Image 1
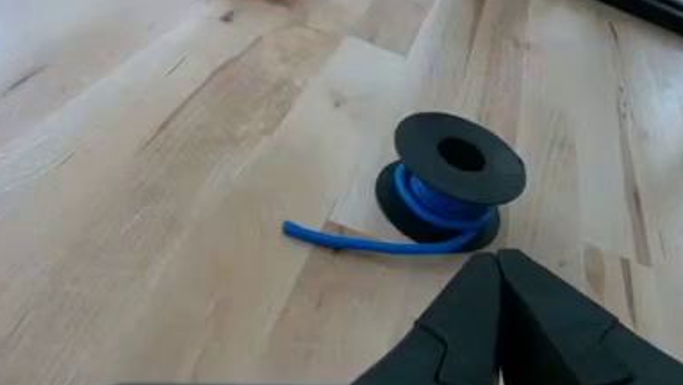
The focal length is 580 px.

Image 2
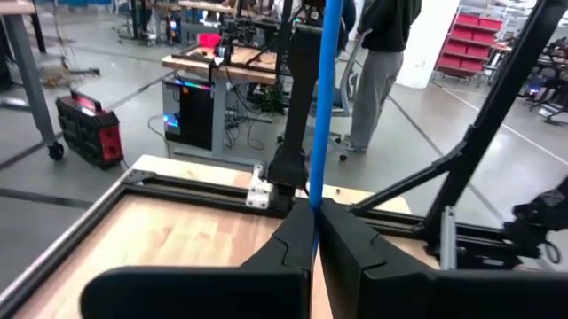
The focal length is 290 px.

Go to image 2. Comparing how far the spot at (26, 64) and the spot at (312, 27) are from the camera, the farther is the spot at (26, 64).
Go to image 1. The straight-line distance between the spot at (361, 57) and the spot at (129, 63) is fourteen centimetres.
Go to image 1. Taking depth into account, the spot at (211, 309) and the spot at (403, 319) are seven centimetres apart.
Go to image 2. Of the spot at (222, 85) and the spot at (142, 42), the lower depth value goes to the spot at (222, 85).
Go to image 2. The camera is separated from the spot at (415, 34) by four hundred ninety-four centimetres.
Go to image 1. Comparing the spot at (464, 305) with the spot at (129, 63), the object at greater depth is the spot at (129, 63).
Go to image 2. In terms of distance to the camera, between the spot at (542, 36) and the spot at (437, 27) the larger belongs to the spot at (437, 27).
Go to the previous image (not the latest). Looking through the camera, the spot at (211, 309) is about twenty-two centimetres away.
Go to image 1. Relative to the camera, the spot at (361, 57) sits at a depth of thirty-nine centimetres.
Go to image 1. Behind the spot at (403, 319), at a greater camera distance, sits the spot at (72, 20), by ten centimetres.
